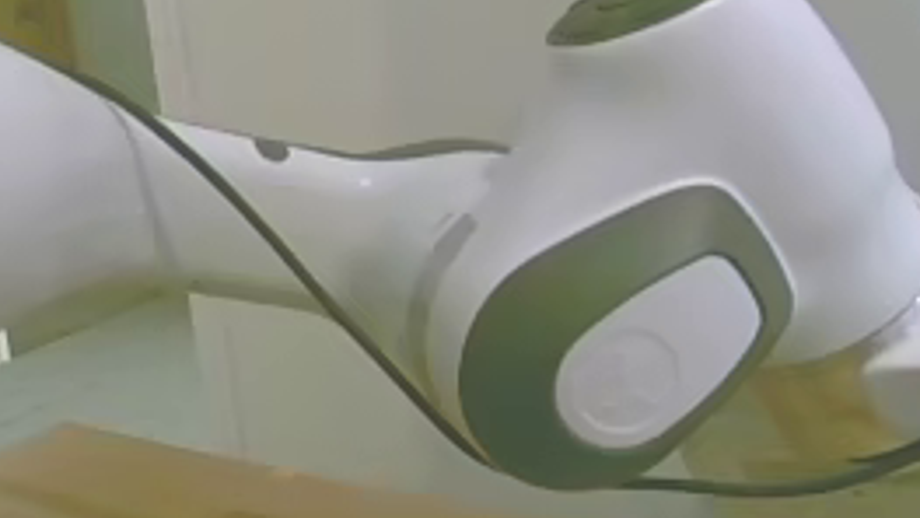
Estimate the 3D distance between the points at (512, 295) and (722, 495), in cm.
21.4
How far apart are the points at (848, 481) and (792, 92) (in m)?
0.180
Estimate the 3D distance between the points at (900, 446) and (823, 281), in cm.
8.0
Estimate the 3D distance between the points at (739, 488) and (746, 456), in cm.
1.9
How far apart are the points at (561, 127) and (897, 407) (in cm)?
14.7
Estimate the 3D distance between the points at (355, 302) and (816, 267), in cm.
16.6
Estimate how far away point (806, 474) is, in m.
0.539
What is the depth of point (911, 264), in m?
0.447
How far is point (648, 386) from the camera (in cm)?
42.0
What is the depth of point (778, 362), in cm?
46.6
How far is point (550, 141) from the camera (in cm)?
43.4
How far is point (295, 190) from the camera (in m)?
0.513
